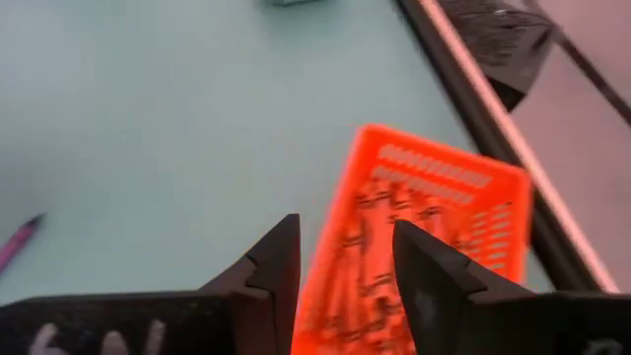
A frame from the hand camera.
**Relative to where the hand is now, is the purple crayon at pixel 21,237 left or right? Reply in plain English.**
Relative to my fingers, the purple crayon at pixel 21,237 is on my left.

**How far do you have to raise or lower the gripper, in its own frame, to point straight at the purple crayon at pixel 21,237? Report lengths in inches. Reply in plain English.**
In the end effector's frame, the vertical correction needed to align with the purple crayon at pixel 21,237 is 2.6 inches down.

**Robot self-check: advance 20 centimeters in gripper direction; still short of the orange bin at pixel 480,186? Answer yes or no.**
No.

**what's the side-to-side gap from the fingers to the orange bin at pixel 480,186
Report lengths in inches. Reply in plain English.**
Lining my fingers up with the orange bin at pixel 480,186 takes a sideways move of 4.1 inches right.

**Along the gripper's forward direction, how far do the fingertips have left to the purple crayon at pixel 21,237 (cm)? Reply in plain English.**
The approach depth from the fingertips to the purple crayon at pixel 21,237 is about 10.7 centimeters.

